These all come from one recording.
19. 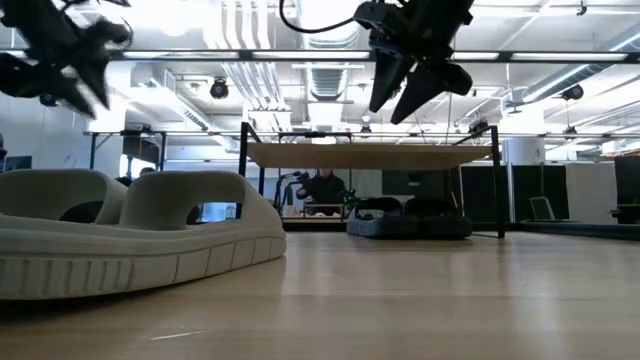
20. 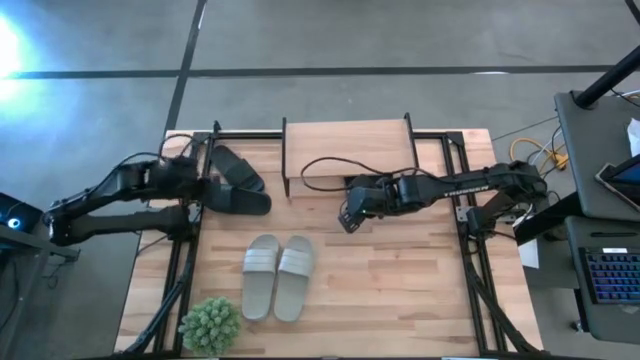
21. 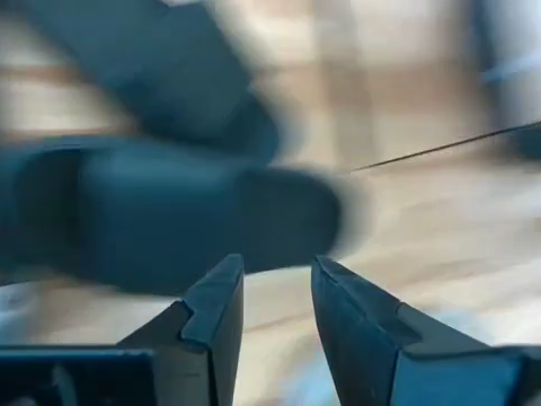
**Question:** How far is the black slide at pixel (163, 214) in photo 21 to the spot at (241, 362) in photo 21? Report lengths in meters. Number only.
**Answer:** 0.136

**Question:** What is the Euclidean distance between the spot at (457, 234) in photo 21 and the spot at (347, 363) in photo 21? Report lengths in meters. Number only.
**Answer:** 0.363

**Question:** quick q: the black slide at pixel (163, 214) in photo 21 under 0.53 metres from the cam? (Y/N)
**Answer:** Y.

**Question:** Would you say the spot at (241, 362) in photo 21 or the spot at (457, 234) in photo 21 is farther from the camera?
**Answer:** spot at (457, 234) in photo 21

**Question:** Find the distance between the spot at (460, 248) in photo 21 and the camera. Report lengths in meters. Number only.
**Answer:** 0.397

